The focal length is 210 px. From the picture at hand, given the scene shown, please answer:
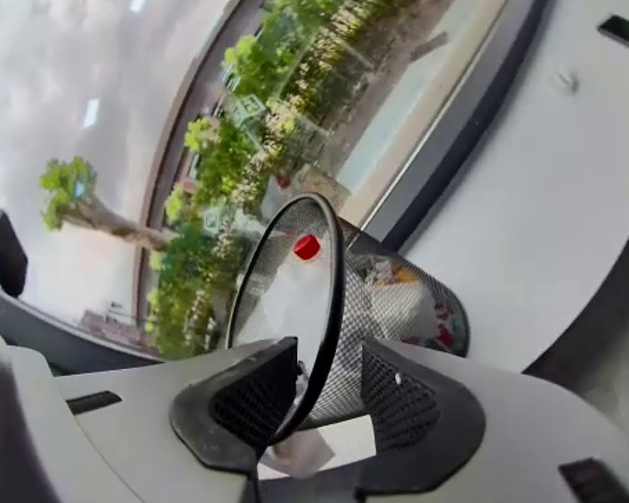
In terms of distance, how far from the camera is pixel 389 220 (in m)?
0.393

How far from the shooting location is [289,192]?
52.9 centimetres

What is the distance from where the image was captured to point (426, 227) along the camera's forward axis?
373 millimetres

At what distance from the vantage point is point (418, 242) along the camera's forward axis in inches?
14.98
